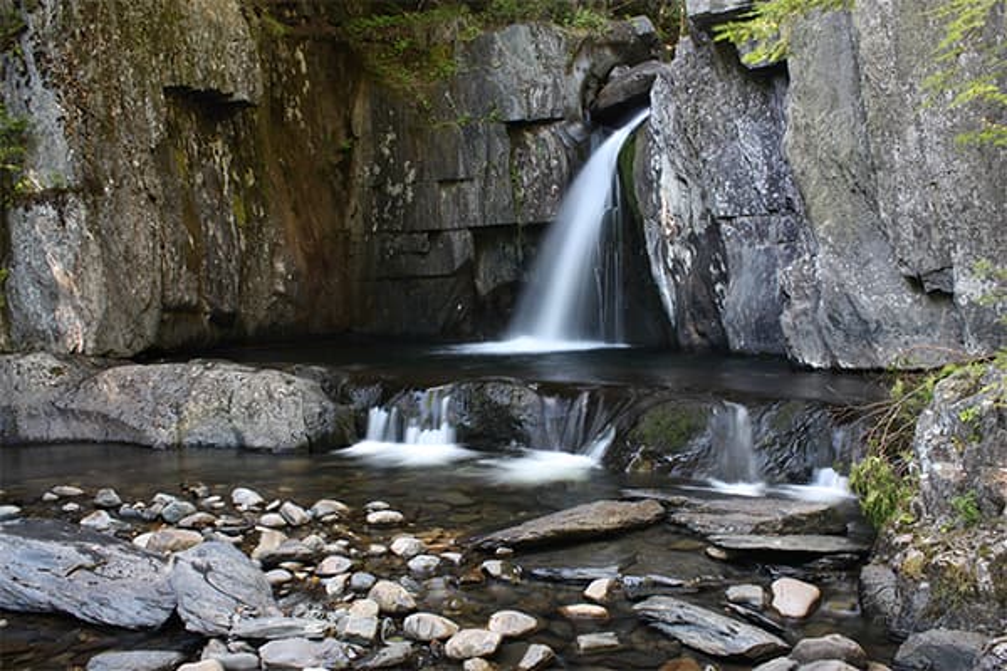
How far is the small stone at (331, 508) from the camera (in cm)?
689.5
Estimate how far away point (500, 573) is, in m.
5.539
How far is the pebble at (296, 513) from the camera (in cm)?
668.8
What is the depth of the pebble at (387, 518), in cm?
669.1
